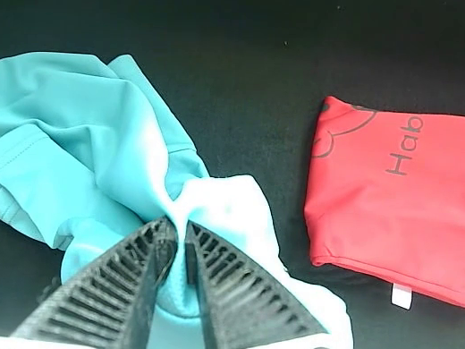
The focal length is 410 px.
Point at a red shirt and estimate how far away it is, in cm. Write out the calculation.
Location: (396, 201)
Endpoints: (391, 300), (398, 113)
Apparent size = √((398 - 391)² + (300 - 113)²) = 187 px
Physical size ≈ 14.5 cm
Distance = focal length × physical size / apparent size = 410 × 14.5 / 187 = 31.8 cm
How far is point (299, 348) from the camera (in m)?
0.078
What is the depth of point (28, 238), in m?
0.321
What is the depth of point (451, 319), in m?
0.313
